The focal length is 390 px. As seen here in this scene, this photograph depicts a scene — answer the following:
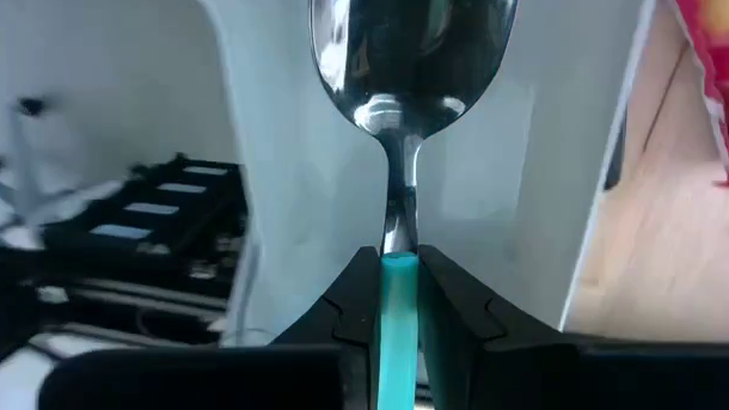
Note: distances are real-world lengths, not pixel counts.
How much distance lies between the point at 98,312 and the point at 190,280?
94 mm

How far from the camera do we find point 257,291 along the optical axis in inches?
7.56

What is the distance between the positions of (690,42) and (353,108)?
0.523ft

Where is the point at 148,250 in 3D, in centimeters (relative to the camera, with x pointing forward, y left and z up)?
(29.9, 16.6, -3.5)

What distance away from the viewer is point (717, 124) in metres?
0.17

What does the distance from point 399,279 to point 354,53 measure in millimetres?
53

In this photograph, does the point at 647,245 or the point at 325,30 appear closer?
the point at 325,30

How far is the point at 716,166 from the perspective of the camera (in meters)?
0.18

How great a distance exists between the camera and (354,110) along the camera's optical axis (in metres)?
0.09

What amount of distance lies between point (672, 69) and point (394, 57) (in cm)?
15.3

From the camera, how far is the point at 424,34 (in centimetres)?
8.6

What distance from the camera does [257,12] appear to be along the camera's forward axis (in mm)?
184

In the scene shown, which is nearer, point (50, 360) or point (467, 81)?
point (467, 81)

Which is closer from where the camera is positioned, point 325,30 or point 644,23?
point 325,30

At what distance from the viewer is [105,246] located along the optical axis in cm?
30.1

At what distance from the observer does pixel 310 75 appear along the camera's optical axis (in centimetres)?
19.3

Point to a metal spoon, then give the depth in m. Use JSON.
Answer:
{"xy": [412, 49], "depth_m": 0.087}

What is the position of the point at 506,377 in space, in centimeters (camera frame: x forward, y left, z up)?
(5.0, -1.8, -2.2)
